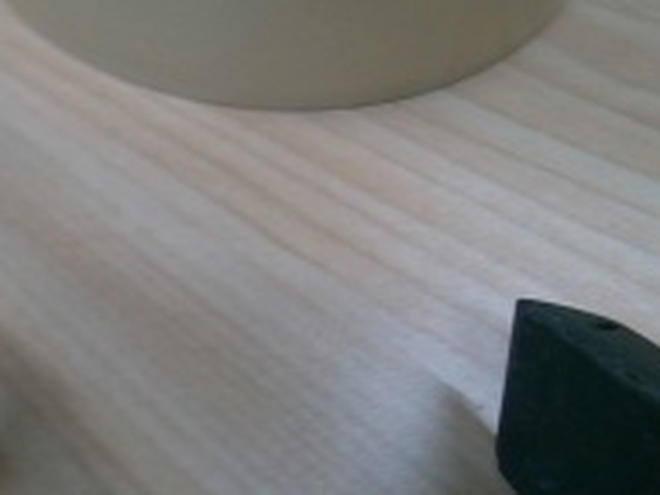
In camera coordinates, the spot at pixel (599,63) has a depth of 15 cm.
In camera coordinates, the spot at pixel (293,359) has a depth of 11 cm.
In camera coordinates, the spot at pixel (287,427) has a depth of 10 cm.
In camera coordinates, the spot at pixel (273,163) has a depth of 13 cm.
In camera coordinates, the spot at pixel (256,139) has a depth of 13 cm.
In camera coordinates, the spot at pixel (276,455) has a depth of 10 cm.
